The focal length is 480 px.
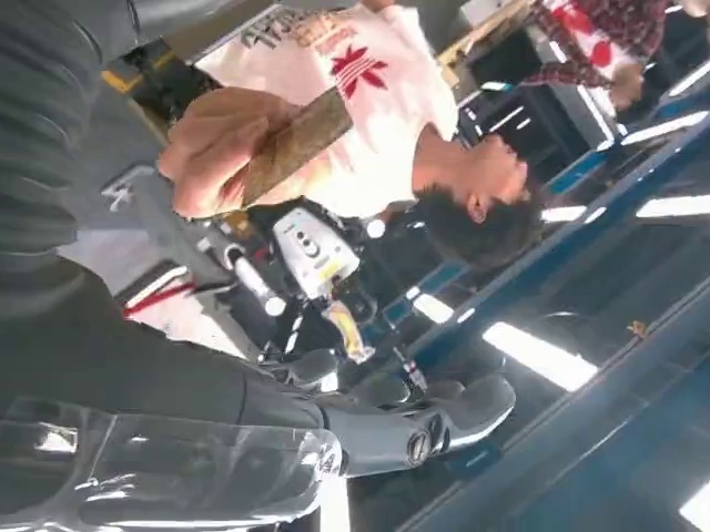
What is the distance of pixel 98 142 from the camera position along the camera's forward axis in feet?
9.16

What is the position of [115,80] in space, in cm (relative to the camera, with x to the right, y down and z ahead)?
(-111.5, -87.4, 235.9)

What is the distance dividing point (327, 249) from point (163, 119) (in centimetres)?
125.9

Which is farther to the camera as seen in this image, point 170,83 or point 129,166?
point 129,166

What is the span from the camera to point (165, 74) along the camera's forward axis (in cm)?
219.5

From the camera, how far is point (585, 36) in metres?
2.09

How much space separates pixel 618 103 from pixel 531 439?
1.64 metres

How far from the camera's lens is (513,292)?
3.84 m

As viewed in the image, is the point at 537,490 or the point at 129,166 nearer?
the point at 537,490

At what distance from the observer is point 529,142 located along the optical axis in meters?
4.91

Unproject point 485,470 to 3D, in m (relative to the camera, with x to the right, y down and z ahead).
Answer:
(0.535, 0.839, 1.911)

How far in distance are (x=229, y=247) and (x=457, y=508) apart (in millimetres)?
1407

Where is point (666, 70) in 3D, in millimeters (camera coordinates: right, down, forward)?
(3024, -1909, 4375)

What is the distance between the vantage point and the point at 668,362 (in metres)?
2.05

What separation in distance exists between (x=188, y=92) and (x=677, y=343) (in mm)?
2507

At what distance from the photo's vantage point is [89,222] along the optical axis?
132.22 inches

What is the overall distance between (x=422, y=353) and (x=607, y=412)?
187.3 cm

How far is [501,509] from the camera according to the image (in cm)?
193.2

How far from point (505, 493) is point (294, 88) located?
1.80 metres

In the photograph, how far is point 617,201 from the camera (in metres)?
3.62
